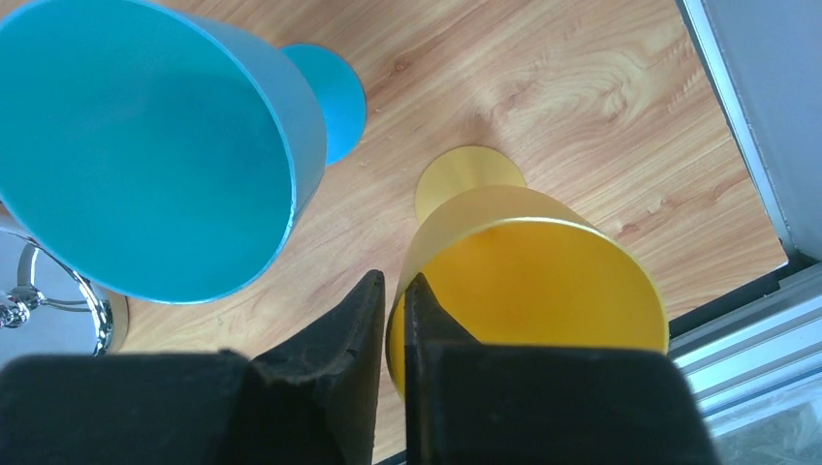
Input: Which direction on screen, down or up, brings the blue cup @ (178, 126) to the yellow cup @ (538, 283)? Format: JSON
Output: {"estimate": "down"}
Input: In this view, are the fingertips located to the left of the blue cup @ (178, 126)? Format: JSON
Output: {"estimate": false}
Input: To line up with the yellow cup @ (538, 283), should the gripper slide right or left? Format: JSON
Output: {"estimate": "right"}
